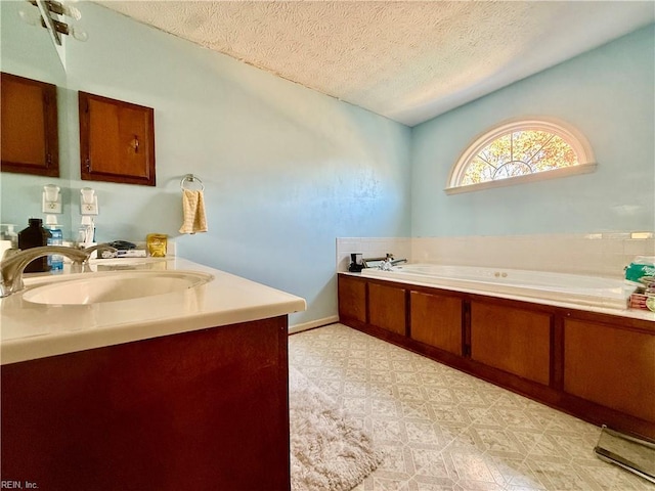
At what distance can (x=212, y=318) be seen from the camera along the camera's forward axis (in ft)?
1.62

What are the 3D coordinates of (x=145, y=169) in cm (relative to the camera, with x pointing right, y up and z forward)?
(-135, 56, 193)

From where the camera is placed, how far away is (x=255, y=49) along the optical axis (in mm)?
2240

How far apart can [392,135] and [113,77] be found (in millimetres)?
2982

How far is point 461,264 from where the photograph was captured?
10.5 feet

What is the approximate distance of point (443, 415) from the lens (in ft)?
4.86

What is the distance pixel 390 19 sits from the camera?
76.2 inches

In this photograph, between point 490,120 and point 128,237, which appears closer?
point 128,237

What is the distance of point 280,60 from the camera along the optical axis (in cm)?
238

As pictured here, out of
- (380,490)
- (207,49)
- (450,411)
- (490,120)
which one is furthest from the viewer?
(490,120)

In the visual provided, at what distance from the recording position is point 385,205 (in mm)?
3494

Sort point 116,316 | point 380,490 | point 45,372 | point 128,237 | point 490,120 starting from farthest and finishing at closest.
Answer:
point 490,120, point 128,237, point 380,490, point 116,316, point 45,372

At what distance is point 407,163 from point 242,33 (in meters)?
2.56

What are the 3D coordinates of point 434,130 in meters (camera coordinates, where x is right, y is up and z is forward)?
(1.44, 1.55, 3.50)

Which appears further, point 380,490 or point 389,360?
point 389,360

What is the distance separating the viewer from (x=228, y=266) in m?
2.34

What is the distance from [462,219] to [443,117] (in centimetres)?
137

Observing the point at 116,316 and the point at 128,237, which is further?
the point at 128,237

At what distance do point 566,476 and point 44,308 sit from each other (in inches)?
73.9

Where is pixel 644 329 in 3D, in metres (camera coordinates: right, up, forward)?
(1.57, -0.42, 1.29)

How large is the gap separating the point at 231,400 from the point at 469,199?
335cm

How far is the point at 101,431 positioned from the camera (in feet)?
1.40

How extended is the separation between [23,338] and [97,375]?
11 centimetres
